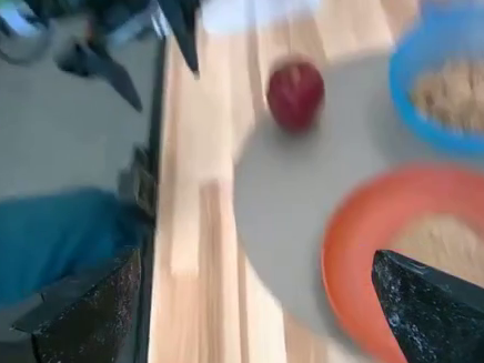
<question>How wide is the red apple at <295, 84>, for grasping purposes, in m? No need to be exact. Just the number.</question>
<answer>0.06</answer>
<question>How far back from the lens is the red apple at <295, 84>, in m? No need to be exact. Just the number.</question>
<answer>0.39</answer>
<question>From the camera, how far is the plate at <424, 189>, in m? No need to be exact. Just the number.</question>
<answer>0.36</answer>
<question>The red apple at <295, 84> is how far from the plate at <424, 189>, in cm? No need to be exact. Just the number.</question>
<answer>17</answer>
